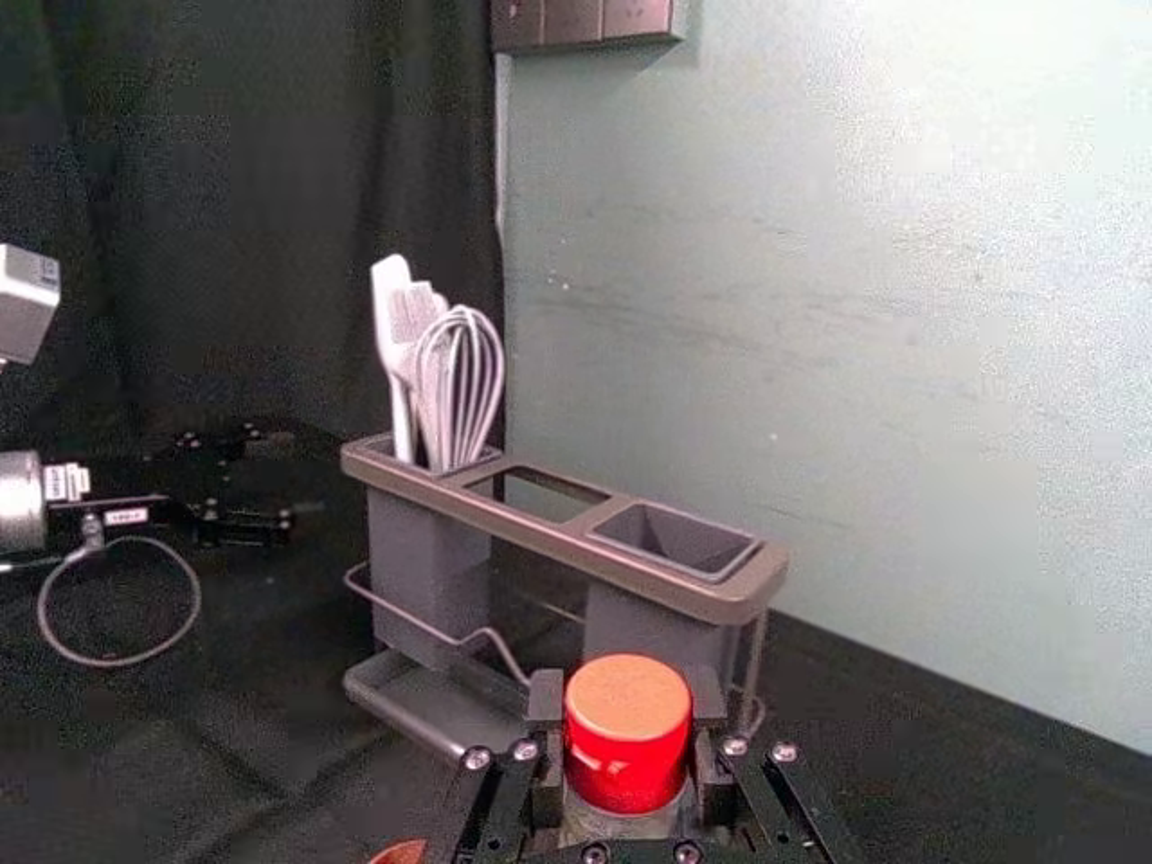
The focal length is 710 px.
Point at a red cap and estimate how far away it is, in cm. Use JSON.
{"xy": [627, 720], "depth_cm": 12.0}
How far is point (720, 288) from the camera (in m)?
0.838
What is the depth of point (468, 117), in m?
0.934
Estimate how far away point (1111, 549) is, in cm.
66.2
